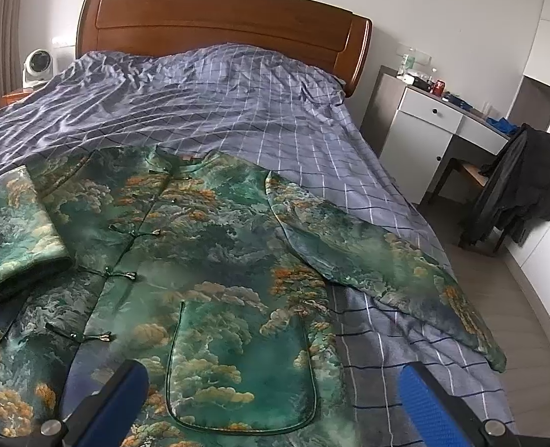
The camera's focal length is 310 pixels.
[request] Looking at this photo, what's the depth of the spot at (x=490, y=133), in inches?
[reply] 61.5 inches
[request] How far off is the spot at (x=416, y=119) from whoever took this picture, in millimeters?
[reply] 1555 millimeters
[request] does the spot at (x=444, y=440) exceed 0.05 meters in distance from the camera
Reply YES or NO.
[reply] YES
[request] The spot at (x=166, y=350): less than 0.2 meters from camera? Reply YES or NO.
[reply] NO
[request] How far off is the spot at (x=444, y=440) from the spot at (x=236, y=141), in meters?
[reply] 0.780 meters
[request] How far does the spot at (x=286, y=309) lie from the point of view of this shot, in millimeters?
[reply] 322 millimeters
